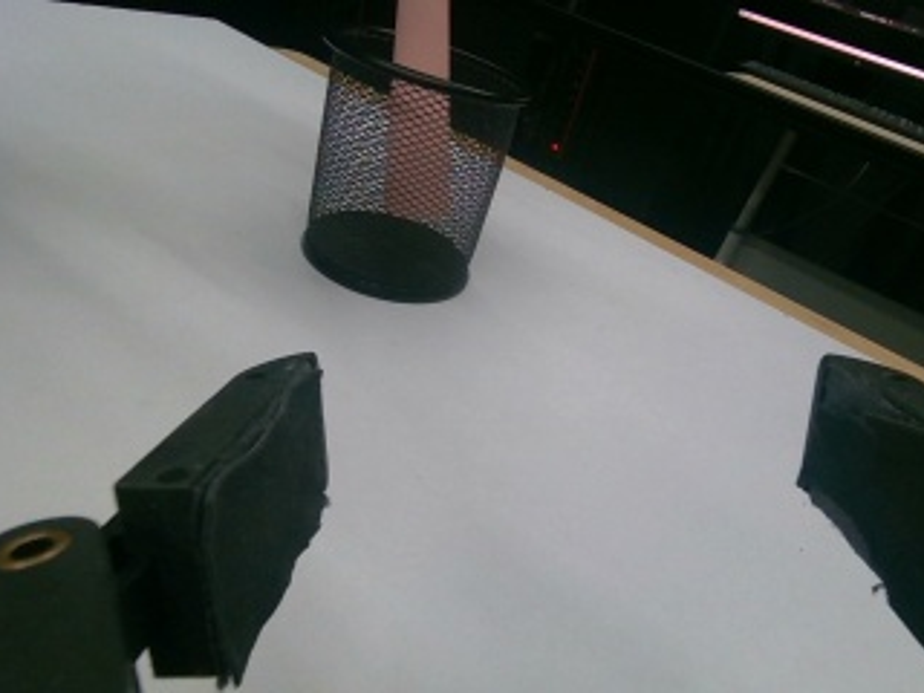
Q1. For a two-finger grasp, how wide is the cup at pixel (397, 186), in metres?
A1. 0.075 metres

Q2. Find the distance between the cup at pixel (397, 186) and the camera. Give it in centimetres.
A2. 25.9 centimetres

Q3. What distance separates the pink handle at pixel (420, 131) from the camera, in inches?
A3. 9.7 inches

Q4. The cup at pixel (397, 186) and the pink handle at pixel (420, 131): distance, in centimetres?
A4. 2.5 centimetres

